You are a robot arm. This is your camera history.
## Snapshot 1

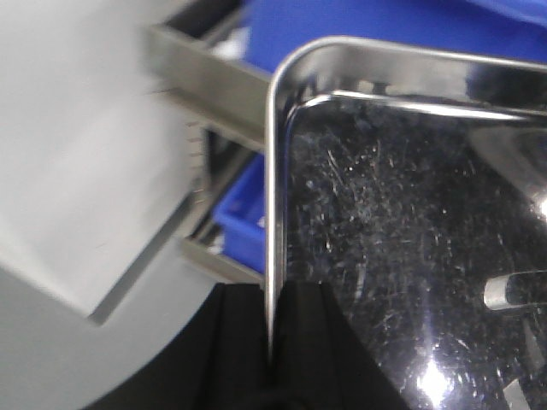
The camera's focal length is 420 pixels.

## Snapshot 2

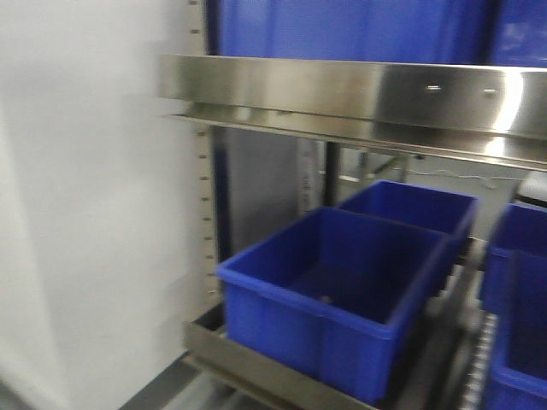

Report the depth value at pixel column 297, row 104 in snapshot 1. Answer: 0.181 m
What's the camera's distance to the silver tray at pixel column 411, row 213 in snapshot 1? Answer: 0.152 m
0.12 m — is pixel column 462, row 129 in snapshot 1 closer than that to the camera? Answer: no
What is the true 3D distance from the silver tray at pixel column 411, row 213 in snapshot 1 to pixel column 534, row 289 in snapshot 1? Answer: 0.061 m
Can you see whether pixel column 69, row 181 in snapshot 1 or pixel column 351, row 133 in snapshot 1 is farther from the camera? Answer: pixel column 69, row 181 in snapshot 1
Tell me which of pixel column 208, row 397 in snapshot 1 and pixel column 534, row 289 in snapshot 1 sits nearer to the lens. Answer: pixel column 208, row 397 in snapshot 1
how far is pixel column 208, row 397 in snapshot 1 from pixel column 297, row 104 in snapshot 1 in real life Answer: 0.133 m
